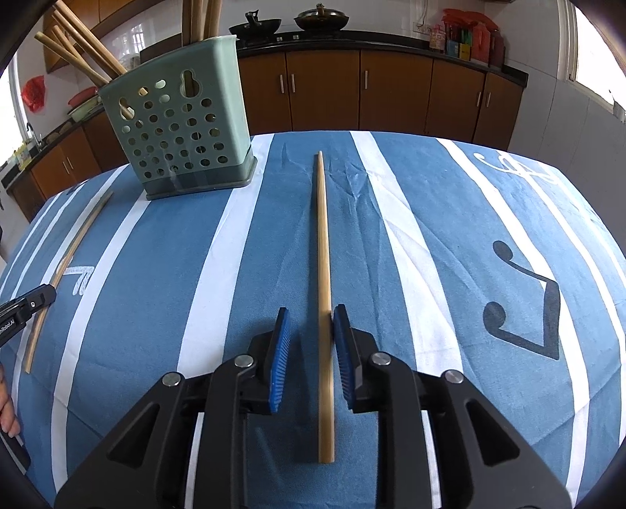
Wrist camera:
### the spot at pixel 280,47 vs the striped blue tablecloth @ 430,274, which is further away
The spot at pixel 280,47

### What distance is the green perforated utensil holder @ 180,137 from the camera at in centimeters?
About 17.6 centimeters

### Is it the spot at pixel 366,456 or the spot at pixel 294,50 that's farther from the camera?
The spot at pixel 294,50

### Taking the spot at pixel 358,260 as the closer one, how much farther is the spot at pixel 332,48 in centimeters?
About 73.1 centimeters

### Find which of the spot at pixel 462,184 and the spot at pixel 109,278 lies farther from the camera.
The spot at pixel 462,184

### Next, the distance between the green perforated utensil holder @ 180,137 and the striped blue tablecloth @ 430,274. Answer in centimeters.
About 23.3 centimeters

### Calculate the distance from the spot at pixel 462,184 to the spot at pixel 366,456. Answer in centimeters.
About 25.9 centimeters

